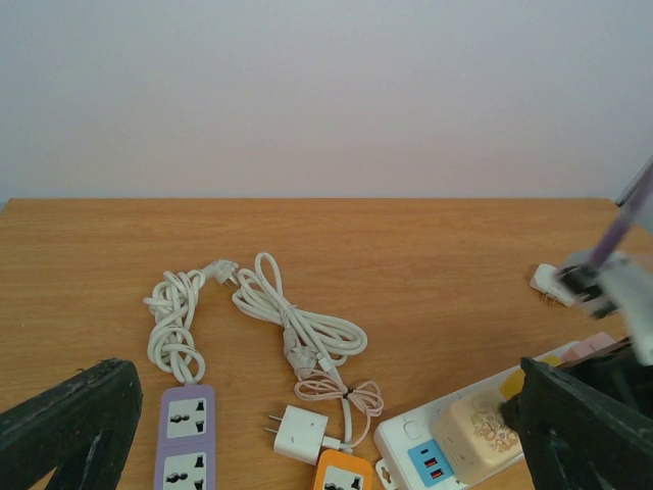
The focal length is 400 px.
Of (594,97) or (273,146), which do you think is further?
(594,97)

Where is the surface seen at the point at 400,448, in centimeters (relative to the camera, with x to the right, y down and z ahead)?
(7.2, 19.3, 37.0)

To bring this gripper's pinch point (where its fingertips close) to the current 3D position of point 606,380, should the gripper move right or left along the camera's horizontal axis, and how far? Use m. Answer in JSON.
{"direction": "right", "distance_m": 0.157}

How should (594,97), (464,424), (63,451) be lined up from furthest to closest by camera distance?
(594,97), (464,424), (63,451)

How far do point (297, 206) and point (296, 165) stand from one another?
2.66 inches

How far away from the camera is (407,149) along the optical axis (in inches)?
26.05

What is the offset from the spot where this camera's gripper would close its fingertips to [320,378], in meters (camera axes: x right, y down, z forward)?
(-0.003, 0.114, 0.338)

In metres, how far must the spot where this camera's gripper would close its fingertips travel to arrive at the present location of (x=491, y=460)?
0.296

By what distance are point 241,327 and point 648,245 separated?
0.747 metres

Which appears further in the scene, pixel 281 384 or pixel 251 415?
pixel 281 384

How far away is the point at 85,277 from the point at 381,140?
18.31 inches

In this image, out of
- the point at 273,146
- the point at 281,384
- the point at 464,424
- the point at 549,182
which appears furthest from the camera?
the point at 549,182

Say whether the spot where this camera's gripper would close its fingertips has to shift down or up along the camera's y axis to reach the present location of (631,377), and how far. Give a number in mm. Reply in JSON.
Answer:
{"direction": "down", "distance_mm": 40}

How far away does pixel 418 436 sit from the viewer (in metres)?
0.381

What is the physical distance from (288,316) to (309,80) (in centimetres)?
32.1

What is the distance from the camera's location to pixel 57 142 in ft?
1.786

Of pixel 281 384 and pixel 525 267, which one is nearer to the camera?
pixel 281 384

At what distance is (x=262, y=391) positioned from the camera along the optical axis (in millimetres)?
423

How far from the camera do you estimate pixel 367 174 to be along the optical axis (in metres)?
0.681

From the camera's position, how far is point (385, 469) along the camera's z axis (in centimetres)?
37.9

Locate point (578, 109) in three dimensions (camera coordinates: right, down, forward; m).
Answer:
(0.430, -0.223, 0.667)

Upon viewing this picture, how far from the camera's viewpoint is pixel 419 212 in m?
0.702

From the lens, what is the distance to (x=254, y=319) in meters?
0.490

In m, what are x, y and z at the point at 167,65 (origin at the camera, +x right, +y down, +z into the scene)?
(-0.196, -0.222, 0.500)

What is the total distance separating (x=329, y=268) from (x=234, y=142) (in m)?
0.235

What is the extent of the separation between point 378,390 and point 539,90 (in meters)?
0.528

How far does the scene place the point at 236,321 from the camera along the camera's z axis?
48.4cm
